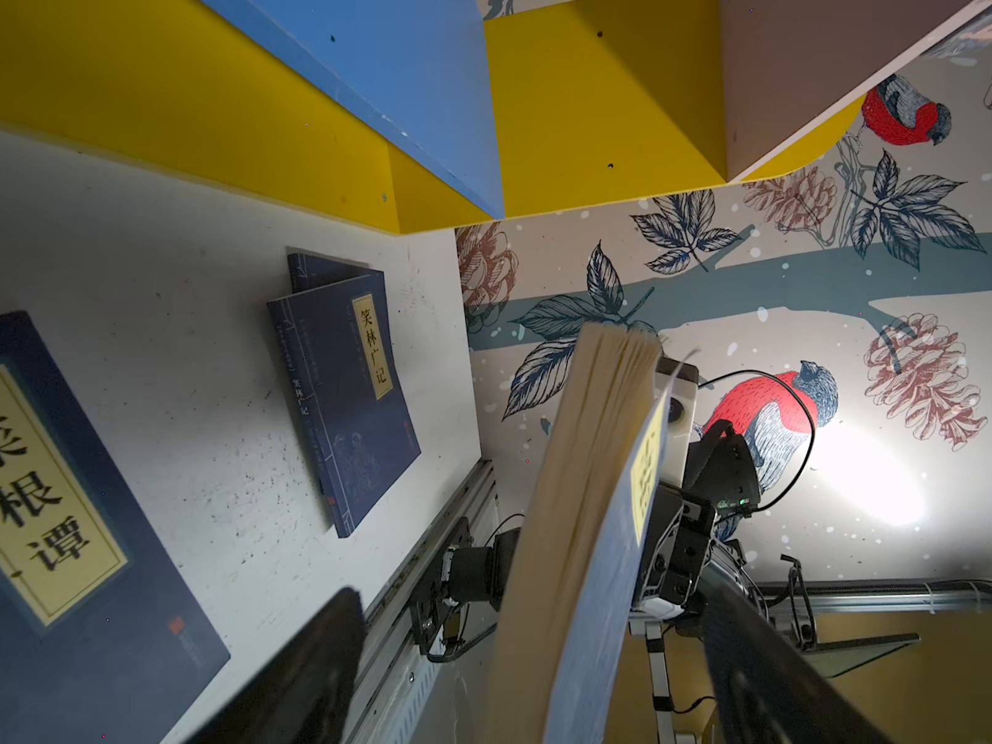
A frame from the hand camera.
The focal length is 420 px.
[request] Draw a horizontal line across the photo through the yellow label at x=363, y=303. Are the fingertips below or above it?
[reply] Below
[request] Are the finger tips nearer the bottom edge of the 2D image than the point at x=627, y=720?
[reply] No
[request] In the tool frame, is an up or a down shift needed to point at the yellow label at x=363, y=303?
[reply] Down
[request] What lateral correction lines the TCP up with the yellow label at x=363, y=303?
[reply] 0.153 meters to the left
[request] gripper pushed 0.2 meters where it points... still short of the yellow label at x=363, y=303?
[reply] Yes
